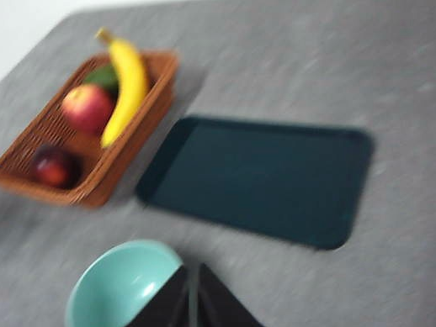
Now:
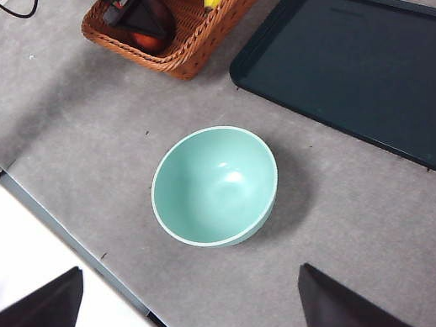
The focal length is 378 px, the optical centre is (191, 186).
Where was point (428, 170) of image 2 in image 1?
[315, 250]
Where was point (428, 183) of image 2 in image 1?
[318, 262]
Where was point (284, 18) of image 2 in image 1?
[176, 144]
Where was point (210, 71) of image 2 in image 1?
[118, 195]
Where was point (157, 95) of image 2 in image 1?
[71, 225]
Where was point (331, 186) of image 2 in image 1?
[240, 281]
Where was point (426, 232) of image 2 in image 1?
[328, 307]
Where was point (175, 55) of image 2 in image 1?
[81, 187]
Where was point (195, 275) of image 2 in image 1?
out of view
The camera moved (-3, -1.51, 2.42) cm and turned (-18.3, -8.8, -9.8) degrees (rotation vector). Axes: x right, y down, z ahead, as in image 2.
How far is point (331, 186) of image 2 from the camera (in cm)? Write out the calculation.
Same point in image 1: (240, 281)
Lens distortion: small
Corrected for the turn = (240, 281) rotated by (18.3, 8.8, 9.8) degrees = (292, 172)
Disparity in x = 292 − 331 = -39 px
Pixels from centre = 292 − 191 = 101 px
Depth = (focal length × move right − pixels from centre × move ahead) ÷ disparity = (378 × (-3) − 101 × 2.42) ÷ (-39) = (-1134 − 244.42) ÷ (-39) = -1378.42 ÷ (-39) = 35.3 cm
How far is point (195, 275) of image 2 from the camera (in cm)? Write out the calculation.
Same point in image 1: out of view, so can't triangulate
Depth ≈ 37.2 cm
